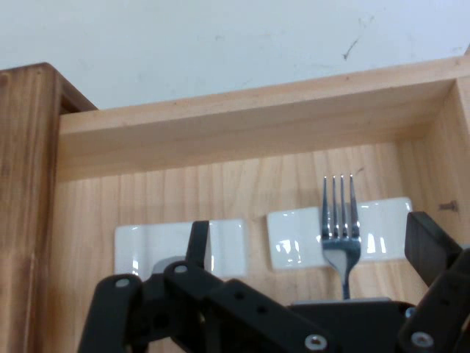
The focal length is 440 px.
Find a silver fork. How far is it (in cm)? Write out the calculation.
Position in the image: (341, 248)
Endpoints: (322, 236), (359, 236)
Span in the image = 359 - 322 = 37 px
Real span ≈ 2.5 cm
Distance from the camera = focal length · real span / span in the image = 440 · 2.5 / 37 = 29.7 cm
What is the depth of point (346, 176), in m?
0.346
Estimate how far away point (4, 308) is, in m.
0.249
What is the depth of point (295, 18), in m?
0.452
